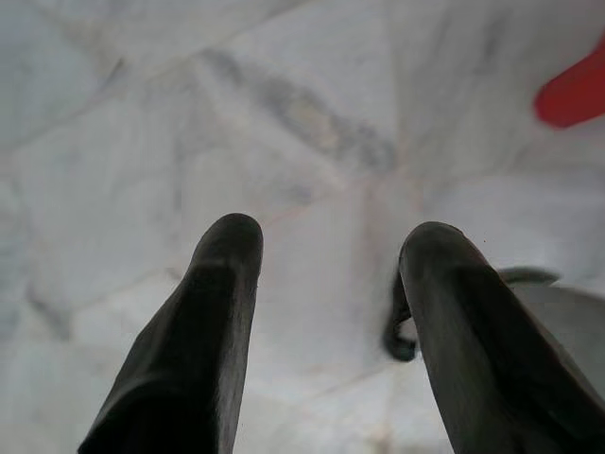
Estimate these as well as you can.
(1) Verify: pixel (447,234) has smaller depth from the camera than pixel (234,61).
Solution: Yes
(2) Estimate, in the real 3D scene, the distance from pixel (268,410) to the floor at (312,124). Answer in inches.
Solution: Roughly 20 inches.
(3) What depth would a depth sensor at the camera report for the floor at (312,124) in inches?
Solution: 26 inches or so.
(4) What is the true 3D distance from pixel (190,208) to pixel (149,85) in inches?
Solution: ~10 inches
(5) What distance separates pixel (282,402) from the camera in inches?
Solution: Around 26 inches.
